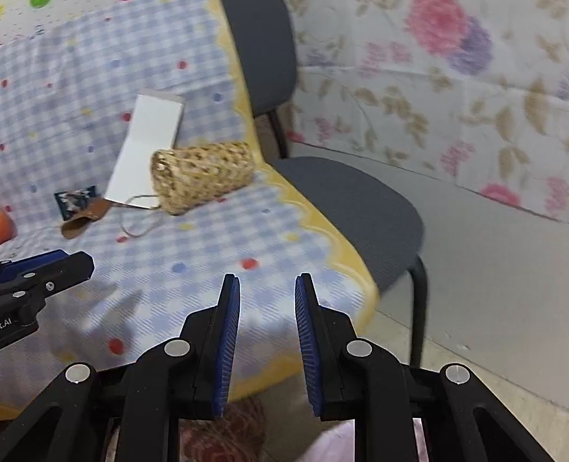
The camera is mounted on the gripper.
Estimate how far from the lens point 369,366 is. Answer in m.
0.073 meters
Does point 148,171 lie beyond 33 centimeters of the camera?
Yes
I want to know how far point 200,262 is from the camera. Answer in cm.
32.6 centimeters
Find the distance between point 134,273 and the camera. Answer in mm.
313 millimeters
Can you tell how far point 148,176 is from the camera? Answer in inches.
18.6 inches
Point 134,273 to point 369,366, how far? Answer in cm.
29.8 centimeters
